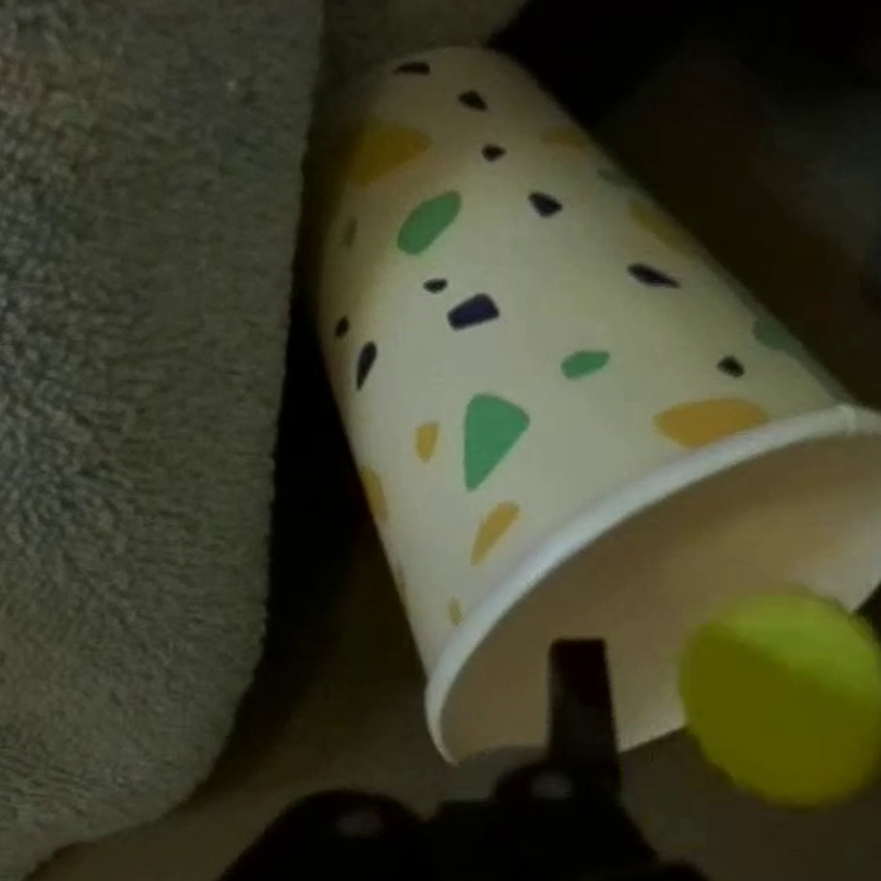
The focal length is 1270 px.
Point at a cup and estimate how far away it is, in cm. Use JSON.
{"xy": [629, 470], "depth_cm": 16.8}
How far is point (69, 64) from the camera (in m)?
0.16
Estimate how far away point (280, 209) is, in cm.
18.8
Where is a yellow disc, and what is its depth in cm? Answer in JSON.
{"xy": [812, 759], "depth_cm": 16.7}
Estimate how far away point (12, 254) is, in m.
0.16
